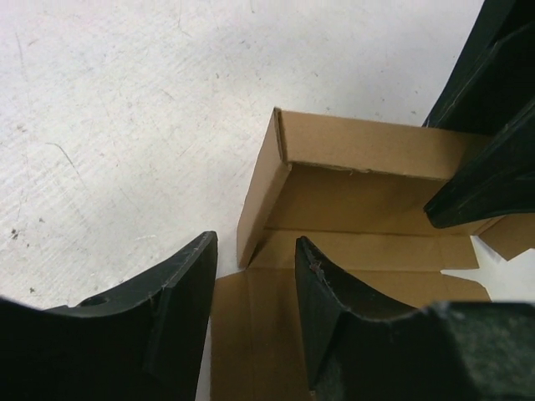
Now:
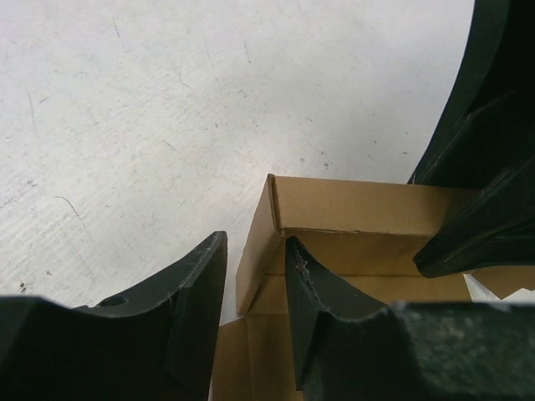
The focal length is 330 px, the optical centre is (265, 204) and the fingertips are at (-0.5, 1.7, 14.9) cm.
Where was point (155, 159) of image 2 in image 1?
[153, 109]
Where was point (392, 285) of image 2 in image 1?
[398, 244]
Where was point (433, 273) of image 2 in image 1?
[444, 222]
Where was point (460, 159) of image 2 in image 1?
[480, 98]
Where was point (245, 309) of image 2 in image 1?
[245, 262]
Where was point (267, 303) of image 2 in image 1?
[269, 257]
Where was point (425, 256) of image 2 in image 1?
[437, 204]
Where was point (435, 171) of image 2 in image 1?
[452, 112]
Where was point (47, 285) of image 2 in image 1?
[40, 232]
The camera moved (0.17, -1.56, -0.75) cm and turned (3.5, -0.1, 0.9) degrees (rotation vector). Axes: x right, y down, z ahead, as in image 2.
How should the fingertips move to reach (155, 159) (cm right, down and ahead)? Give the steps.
In image 1: (153, 109)
Lens distortion: small
With the camera's turn undone = (153, 109) rotated by (-3.5, 0.1, -0.9) degrees = (154, 132)
Disparity in y = 132 - 159 = -27 px
Pixels from centre = 132 - 204 = -72 px
Depth = (focal length * move down - pixels from centre * move ahead) / disparity = (330 * (-1.56) - (-72) * (-0.75)) / (-27) = (-514.8 - 54) / (-27) = -568.8 / (-27) = 21.1 cm
Right of the camera = (x - centre x) * depth / focal length = (155 - 265) * 21.1 / 330 = -7.0 cm
Down from the camera = (y - centre y) * depth / focal length = (159 - 204) * 21.1 / 330 = -2.9 cm
Offset = (right, down, depth) - fingertips = (-7.0, -2.9, 21.1) - (-0.5, 1.7, 14.9) = (-6.5, -4.6, 6.2) cm
Is that point where the fingertips would close? no
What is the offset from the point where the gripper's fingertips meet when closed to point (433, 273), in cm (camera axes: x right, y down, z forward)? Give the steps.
In image 1: (444, 222)
Lens distortion: small
With the camera's turn undone = (444, 222) rotated by (-3.5, 0.1, -0.9) degrees = (446, 239)
Disparity in y = 239 - 273 = -34 px
Pixels from centre = 239 - 204 = 35 px
Depth = (focal length * move down - pixels from centre * move ahead) / disparity = (330 * (-1.56) - 35 * (-0.75)) / (-34) = (-514.8 - (-26.25)) / (-34) = -488.55 / (-34) = 14.4 cm
Right of the camera = (x - centre x) * depth / focal length = (433 - 265) * 14.4 / 330 = 7.3 cm
Down from the camera = (y - centre y) * depth / focal length = (273 - 204) * 14.4 / 330 = 3.0 cm
Offset = (right, down, depth) - fingertips = (7.3, 3.0, 14.4) - (-0.5, 1.7, 14.9) = (7.8, 1.3, -0.5) cm
Is that point where the fingertips would close? no
